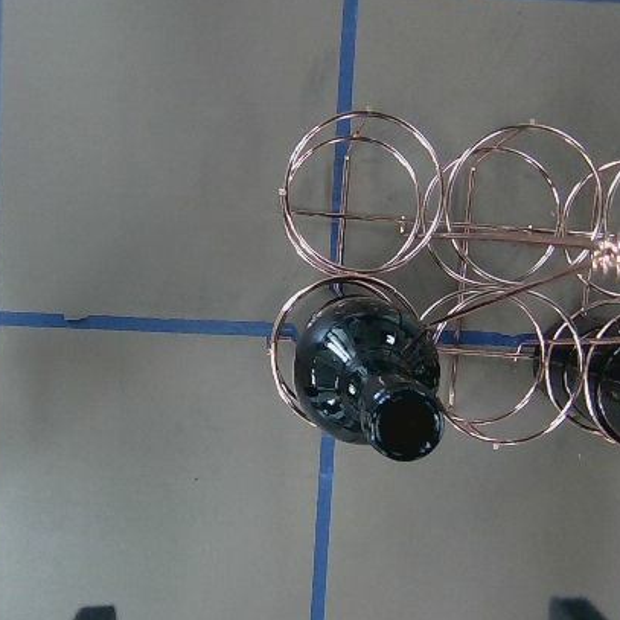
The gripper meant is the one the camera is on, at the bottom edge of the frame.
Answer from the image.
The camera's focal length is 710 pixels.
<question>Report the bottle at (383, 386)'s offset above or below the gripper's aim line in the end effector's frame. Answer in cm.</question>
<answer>up by 3.5 centimetres</answer>
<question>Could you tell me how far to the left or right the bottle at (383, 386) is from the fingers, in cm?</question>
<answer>right by 2.8 centimetres</answer>
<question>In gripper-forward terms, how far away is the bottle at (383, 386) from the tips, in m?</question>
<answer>0.110 metres</answer>
